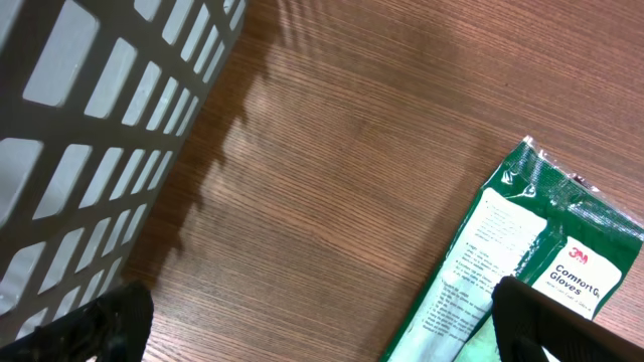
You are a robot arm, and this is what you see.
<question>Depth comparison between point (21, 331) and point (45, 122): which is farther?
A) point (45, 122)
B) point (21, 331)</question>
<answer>B)</answer>
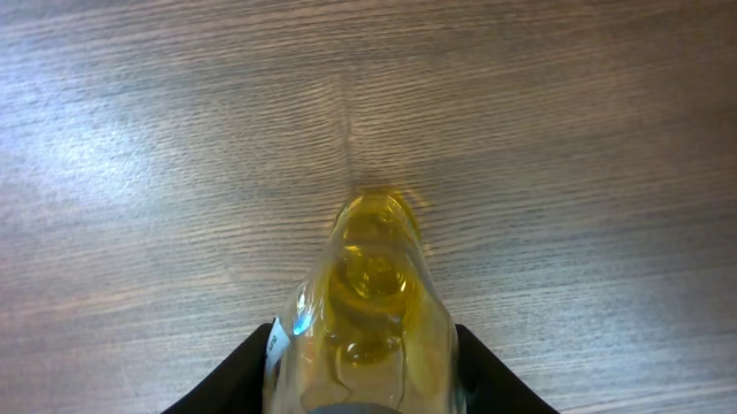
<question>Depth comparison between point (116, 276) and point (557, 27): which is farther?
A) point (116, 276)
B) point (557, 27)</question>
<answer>A)</answer>
